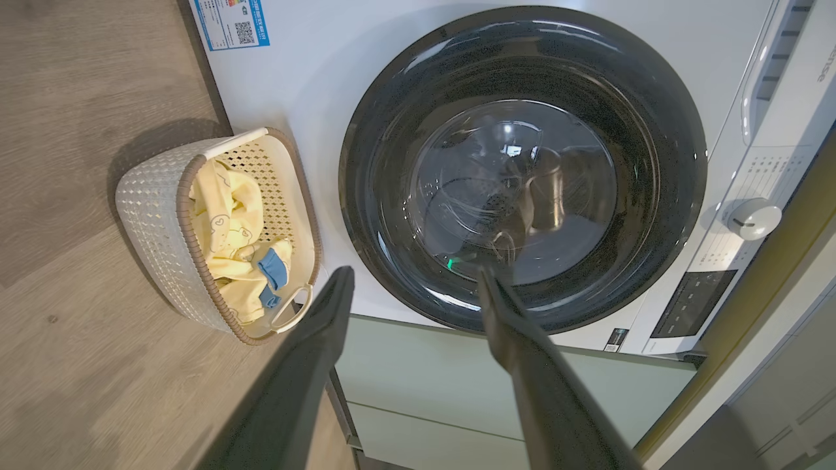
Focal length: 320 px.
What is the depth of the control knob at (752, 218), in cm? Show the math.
Real size ≈ 5.6 cm
Opposite edges: (740, 237), (766, 199)
Size in the image = √((766 - 740)² + (237 - 199)²) = 46 px
Distance from the camera = focal length × real size / size in the image = 320 × 5.6 / 46 = 39.0 cm
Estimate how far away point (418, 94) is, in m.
0.41
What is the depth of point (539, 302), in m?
0.53
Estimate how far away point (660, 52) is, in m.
0.34
